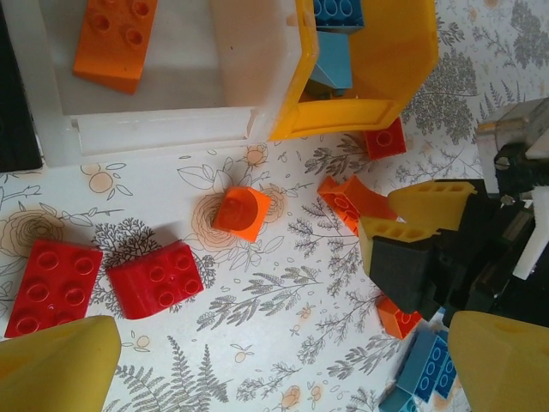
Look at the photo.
**what's the in-plane offset to the yellow bin near (x=395, y=51) from the tool tip's line**
right by 0.086 m and up by 0.068 m

**what's the in-plane offset to the blue lego near (x=332, y=69) from the tool tip's line**
right by 0.037 m and up by 0.056 m

**what's the in-plane offset to the white bin near (x=221, y=62) from the tool tip's line**
left by 0.040 m and up by 0.062 m

**Give the along-axis distance from the fingertip plane to the white bin near (x=221, y=62).**
approximately 0.172 m

**Is the red lego near (x=62, y=269) to your left, gripper-wise?**
yep

**Looking down the gripper's axis, how far ahead of the tips is the yellow bin near (x=395, y=51)?**
approximately 0.204 m

**How far ahead of your fingertips is the blue lego near (x=332, y=69), counting only the way the gripper faces?**
approximately 0.187 m

**Is the red lego near (x=62, y=269) beyond where the jaws end up after a 0.044 m advance along their pointing direction?**
yep

